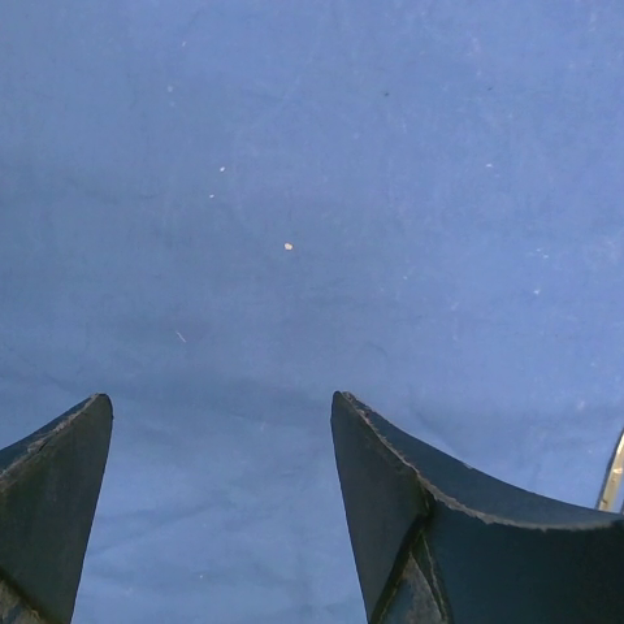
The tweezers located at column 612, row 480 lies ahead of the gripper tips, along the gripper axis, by 6.0 cm.
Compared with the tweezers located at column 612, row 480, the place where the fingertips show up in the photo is higher.
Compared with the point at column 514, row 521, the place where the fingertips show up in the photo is higher.
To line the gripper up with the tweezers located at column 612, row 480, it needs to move 25.3 cm to the right.
